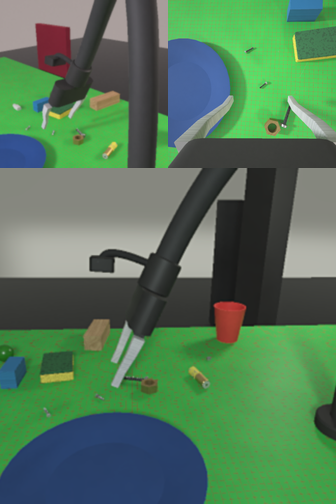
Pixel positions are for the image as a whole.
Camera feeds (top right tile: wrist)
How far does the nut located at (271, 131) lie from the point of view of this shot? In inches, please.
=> Somewhere near 8.5 inches.
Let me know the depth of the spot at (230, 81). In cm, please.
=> 25.3 centimetres from the camera.
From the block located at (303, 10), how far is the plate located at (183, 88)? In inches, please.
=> I'd say 13.6 inches.
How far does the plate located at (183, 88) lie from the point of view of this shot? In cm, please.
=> The plate located at (183, 88) sits about 27.0 centimetres away.
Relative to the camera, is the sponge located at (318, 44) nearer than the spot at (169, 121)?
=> yep
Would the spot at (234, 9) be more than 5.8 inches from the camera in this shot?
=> yep
